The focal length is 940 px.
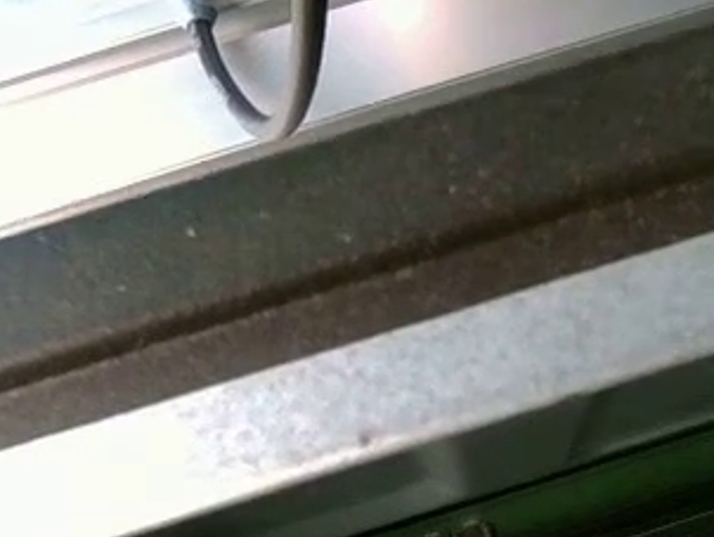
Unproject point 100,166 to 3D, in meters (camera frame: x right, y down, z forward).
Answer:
(-0.066, -0.026, 0.263)

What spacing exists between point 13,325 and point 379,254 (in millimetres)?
21

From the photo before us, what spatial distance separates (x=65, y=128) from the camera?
26.9 centimetres

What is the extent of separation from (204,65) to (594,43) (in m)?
0.10

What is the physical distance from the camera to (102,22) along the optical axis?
0.28 m

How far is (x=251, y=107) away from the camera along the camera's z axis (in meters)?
0.26

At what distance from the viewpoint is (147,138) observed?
264mm

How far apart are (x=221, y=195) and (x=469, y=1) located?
0.22 metres

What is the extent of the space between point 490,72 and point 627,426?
12.2 cm

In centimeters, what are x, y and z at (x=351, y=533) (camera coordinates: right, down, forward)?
(-0.1, 5.7, 19.7)

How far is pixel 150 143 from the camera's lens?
0.26 m

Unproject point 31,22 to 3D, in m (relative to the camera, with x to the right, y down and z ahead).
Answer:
(-0.087, -0.066, 0.280)

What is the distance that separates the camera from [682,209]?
53 mm

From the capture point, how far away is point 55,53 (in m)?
0.28

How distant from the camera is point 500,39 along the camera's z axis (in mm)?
256

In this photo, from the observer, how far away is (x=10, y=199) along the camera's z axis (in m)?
0.27

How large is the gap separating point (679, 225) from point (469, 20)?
0.22 m

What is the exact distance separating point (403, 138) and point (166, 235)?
1.5 cm
